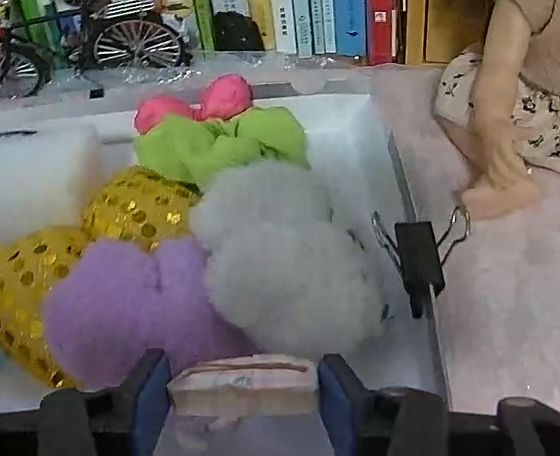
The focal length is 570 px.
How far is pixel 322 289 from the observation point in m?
0.18

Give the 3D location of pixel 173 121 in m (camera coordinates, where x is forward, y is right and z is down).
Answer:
(0.252, -0.048, -0.049)

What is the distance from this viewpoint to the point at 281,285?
0.19 m

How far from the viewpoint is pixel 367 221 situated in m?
0.26

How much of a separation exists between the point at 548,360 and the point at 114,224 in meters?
0.19

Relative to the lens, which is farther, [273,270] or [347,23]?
[347,23]

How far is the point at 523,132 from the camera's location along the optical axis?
28.9 centimetres

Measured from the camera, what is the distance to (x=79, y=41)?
1.257 feet

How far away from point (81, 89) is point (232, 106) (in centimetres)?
16.1

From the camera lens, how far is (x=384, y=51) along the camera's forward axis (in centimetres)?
37.5

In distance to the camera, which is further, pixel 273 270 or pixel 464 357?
pixel 464 357

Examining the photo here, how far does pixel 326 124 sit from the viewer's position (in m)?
0.32

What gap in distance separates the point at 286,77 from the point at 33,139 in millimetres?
180

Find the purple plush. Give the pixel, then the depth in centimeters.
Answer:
[135, 306], 18.9 centimeters

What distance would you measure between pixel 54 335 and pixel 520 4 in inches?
10.60

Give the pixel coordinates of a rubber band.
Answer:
(241, 388)

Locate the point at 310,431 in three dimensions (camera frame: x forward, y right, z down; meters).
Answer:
(0.191, 0.011, 0.072)

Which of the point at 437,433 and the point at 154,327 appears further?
the point at 154,327

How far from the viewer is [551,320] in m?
0.22

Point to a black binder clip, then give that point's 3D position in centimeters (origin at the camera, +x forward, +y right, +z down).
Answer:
(420, 250), at (21.1, 5.4, 0.8)
